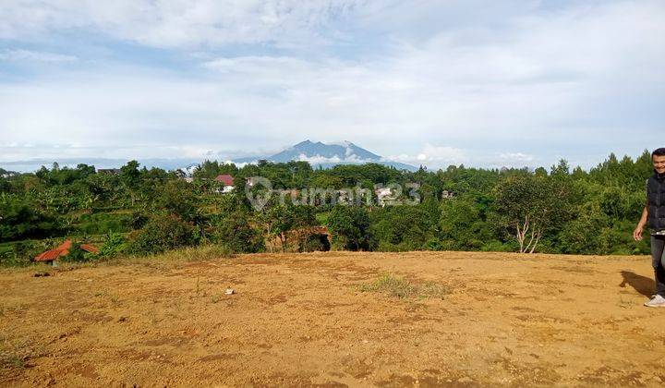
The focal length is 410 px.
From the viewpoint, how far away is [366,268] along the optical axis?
7551 millimetres

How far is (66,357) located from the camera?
3.51 m

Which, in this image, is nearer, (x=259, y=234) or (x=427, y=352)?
(x=427, y=352)

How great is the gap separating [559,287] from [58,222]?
47.6 metres

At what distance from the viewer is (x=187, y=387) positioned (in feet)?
9.77

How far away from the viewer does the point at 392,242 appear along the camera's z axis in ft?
99.3

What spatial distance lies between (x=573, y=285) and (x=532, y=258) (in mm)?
3013

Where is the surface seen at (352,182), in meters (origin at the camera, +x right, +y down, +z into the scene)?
(3.52, -2.05, 72.38)

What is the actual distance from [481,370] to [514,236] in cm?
2102

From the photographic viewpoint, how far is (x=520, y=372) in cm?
310

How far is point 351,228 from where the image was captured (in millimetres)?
29469

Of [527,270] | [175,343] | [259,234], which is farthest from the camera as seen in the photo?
[259,234]

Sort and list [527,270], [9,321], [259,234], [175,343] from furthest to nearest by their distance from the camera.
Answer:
[259,234] → [527,270] → [9,321] → [175,343]

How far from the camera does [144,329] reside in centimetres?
418

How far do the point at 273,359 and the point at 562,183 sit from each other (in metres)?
22.6

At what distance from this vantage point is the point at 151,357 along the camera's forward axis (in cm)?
348

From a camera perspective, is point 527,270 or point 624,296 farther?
point 527,270

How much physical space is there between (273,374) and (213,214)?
36985 millimetres

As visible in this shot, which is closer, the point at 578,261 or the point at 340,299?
the point at 340,299

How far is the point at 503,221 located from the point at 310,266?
15.1 metres

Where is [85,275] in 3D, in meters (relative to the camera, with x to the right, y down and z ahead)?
(-4.36, 1.44, 7.20)

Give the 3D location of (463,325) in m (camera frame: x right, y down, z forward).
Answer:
(1.32, 1.33, 4.12)

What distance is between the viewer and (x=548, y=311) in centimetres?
453
